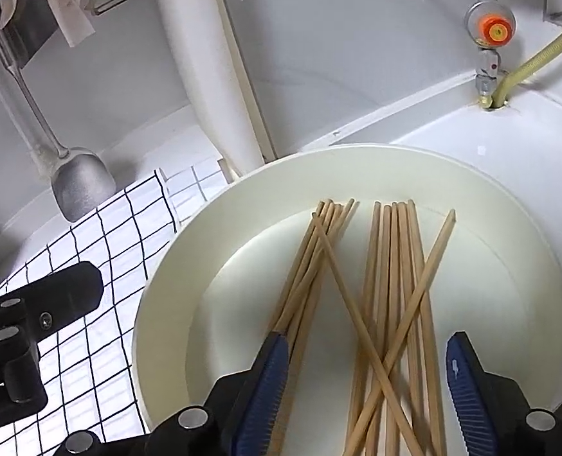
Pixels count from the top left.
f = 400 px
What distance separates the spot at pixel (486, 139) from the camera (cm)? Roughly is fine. Roughly 41 cm.
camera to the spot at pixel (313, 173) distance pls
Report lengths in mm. Around 347 mm.
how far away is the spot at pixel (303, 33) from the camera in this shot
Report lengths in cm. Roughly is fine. About 34 cm from the camera.
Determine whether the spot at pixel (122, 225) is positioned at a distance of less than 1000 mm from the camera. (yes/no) Yes.
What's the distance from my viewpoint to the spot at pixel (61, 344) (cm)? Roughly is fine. Looks like 39 cm.
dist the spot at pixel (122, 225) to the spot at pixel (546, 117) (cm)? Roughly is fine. Close to 54 cm.
